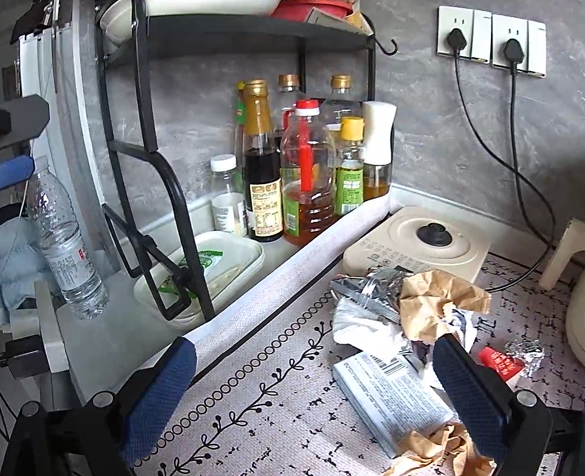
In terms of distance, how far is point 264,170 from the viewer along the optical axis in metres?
0.426

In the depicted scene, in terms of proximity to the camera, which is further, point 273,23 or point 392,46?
point 392,46

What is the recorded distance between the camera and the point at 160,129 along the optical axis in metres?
0.401

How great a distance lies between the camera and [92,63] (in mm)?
277

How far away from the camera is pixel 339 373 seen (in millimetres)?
251

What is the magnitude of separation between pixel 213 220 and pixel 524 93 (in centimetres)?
55.7

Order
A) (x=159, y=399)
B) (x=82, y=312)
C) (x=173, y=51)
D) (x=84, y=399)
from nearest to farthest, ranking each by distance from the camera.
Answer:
(x=159, y=399)
(x=84, y=399)
(x=173, y=51)
(x=82, y=312)

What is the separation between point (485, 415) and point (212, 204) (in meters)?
0.464

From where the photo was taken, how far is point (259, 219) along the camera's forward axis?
1.511ft

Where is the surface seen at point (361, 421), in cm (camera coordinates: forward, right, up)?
(22.5, 5.9, -16.3)

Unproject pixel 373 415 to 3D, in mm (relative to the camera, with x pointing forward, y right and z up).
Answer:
(209, 65, -146)

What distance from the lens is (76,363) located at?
275mm

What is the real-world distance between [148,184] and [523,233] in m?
0.603

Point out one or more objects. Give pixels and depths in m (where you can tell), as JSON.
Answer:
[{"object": "bar code", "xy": [390, 365], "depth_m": 0.249}, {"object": "mat", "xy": [265, 444], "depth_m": 0.212}, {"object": "black metal rack", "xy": [179, 197], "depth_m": 0.227}, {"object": "foil ball", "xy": [525, 353], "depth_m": 0.215}, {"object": "flat cream cooker", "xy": [416, 244], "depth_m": 0.409}, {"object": "small red wrapper", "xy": [501, 363]}]

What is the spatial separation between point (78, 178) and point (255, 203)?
0.273m

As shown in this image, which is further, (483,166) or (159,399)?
(483,166)

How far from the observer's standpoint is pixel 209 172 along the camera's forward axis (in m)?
0.499

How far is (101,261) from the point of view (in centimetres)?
40.5
